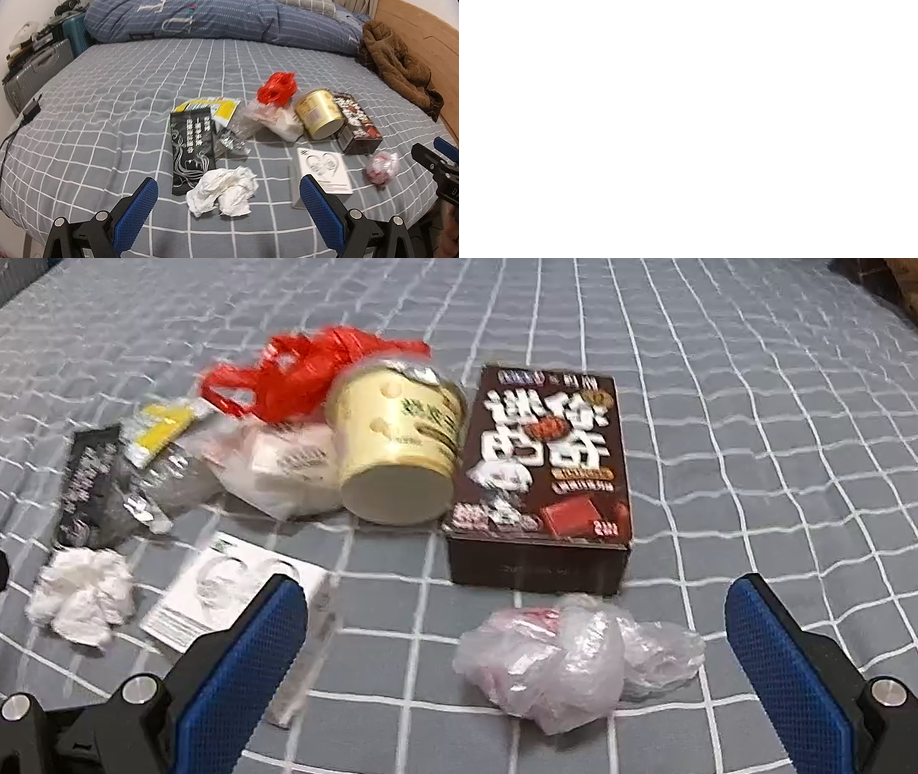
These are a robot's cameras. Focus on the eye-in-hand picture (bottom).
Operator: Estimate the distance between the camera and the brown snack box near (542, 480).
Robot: 10.5 inches
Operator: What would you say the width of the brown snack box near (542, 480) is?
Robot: 3.5 inches
